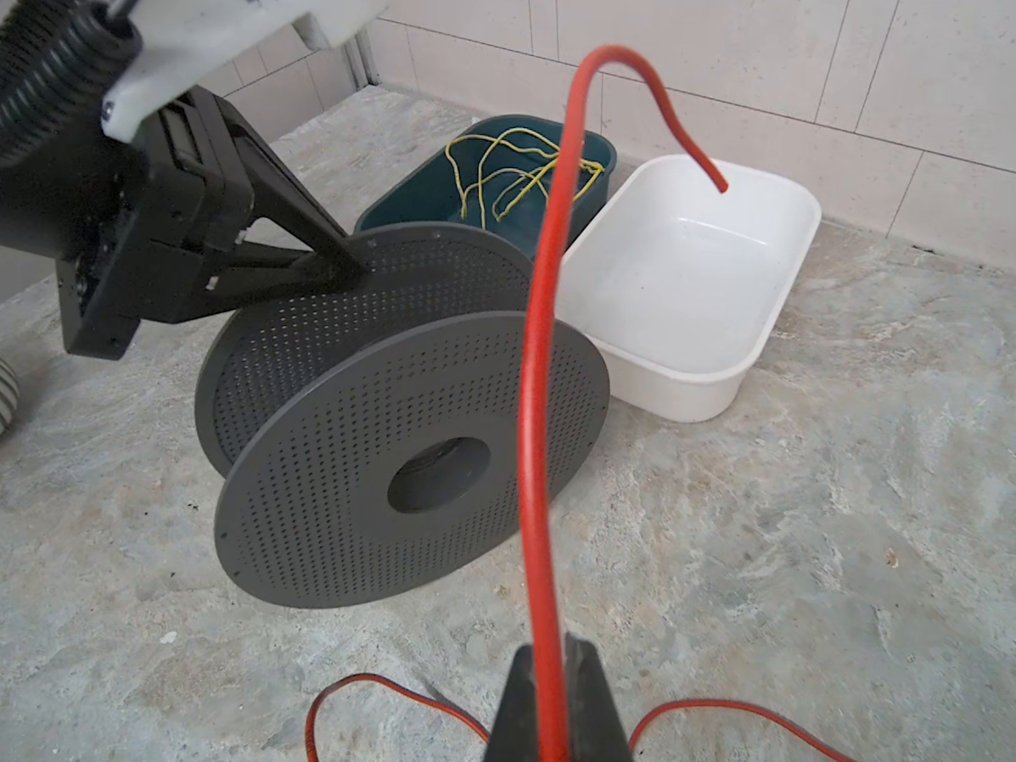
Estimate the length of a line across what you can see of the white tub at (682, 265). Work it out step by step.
Real size ≈ 17.2 cm
Edges: (583, 232), (774, 322)
Size in pixels = √((774 - 583)² + (322 - 232)²) = 211 px
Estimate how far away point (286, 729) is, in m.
0.311
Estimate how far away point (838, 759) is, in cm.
28.9
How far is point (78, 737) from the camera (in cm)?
31.3
